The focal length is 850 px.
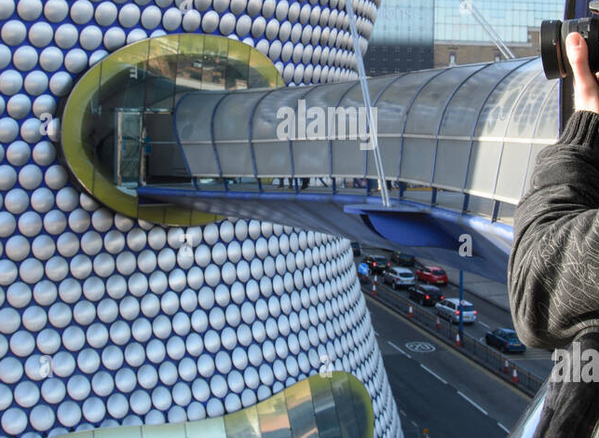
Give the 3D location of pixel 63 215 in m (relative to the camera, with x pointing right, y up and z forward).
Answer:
(-2.63, 0.04, 9.62)

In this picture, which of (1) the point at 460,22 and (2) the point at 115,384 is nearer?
(2) the point at 115,384

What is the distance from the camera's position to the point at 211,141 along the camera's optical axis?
9.35 metres

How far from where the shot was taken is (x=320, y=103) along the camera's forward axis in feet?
26.7

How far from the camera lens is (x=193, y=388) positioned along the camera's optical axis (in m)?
10.2

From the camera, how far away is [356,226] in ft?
25.4

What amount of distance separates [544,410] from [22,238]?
836cm

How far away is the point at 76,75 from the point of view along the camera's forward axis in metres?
9.52

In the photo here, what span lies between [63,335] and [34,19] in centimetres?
349

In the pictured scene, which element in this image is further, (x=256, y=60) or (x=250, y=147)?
(x=256, y=60)

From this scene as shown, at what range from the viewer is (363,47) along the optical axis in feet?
38.2

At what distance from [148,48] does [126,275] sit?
8.68 ft

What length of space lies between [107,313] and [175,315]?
2.68 ft

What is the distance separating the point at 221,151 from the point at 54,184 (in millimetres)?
1941

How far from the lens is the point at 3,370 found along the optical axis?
368 inches

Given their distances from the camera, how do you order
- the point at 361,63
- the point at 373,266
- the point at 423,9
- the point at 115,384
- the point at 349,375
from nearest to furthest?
the point at 361,63, the point at 115,384, the point at 349,375, the point at 373,266, the point at 423,9

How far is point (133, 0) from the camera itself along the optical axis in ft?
32.1

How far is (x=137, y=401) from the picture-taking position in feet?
32.4

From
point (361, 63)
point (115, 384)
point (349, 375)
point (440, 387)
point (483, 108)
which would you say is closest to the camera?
point (483, 108)

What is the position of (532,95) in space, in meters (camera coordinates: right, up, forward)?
(1.59, 0.84, 5.74)

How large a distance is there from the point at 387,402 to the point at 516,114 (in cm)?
779

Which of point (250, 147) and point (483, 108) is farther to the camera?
point (250, 147)

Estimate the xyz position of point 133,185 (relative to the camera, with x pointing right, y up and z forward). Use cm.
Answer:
(-190, 38, 983)
